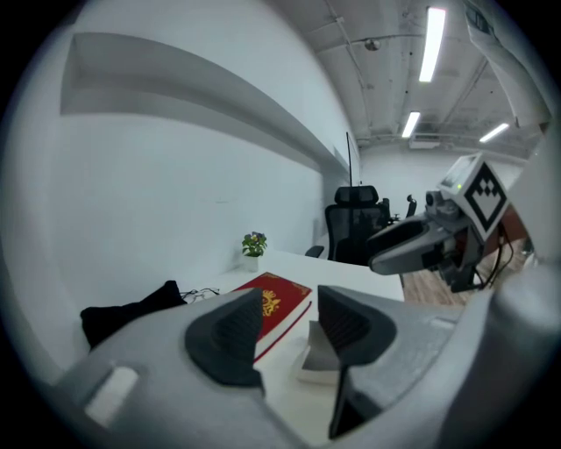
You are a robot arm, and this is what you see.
Query: What's the 3D distance pixel <217, 253> to pixel <281, 235>? Reply in plain English.
Result: approx 40.3 centimeters
Query: How far from the camera would you say pixel <311, 214> is? Reply in plain English.
Result: It's roughly 110.1 centimeters from the lens.
Query: Give the 3D distance separating pixel <271, 197> and pixel <311, 214>. Reply in plain English.
Result: Roughly 51.2 centimeters.
Query: Looking at this photo, is pixel <273, 230> or pixel <217, 253> farther from where the picture was taken? Reply in plain English.
Result: Pixel <273, 230> lies farther out.
